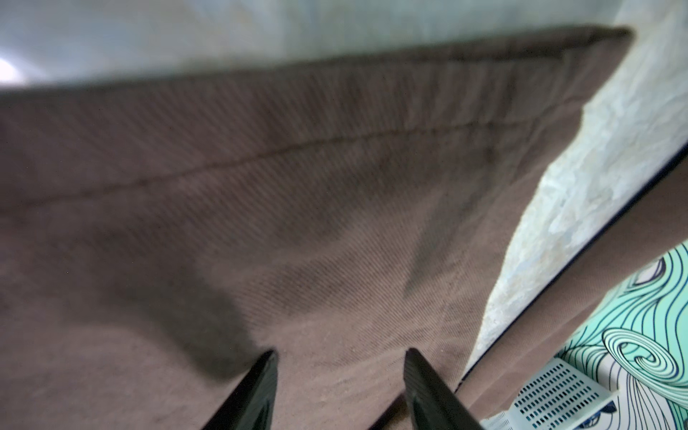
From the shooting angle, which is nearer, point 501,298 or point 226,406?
point 226,406

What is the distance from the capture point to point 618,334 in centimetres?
48.5

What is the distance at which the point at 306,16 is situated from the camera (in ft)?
0.132

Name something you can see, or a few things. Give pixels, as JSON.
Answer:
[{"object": "brown cloth", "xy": [297, 186]}]

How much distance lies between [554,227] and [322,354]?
141 millimetres

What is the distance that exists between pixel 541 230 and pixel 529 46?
103mm

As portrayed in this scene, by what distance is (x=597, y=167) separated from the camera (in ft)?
0.372

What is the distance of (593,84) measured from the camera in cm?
7.6

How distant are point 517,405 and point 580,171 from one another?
26.79 inches

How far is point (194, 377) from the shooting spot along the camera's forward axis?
0.084m

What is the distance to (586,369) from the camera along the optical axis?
23.03 inches

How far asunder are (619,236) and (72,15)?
27.7 cm

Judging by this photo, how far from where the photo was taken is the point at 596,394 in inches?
20.77

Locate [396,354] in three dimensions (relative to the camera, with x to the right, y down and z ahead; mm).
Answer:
(35, 76, 147)

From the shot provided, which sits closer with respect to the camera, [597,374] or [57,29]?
[57,29]

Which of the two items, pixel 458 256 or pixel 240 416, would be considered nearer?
pixel 240 416

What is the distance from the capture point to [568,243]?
160 mm

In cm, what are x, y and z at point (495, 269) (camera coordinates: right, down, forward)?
(8.7, 2.5, 13.4)
